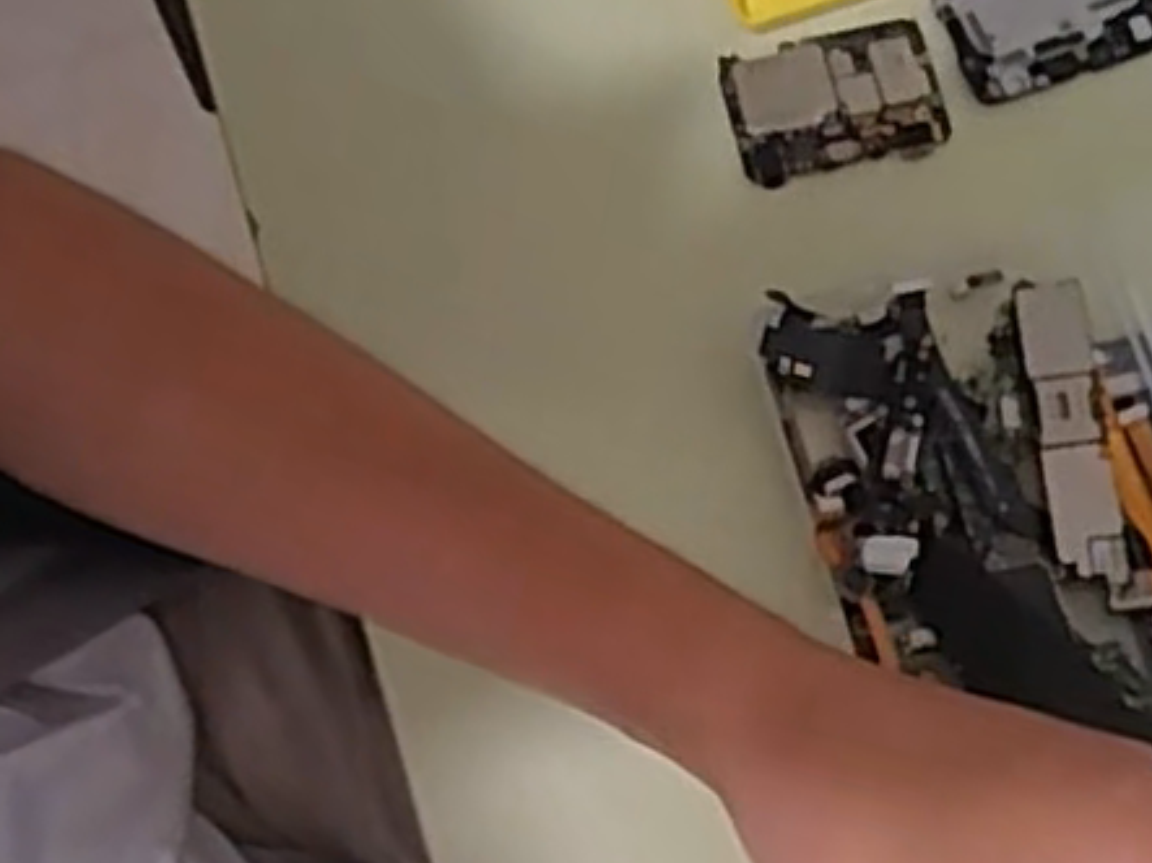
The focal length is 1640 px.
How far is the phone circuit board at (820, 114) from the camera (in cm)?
49.2
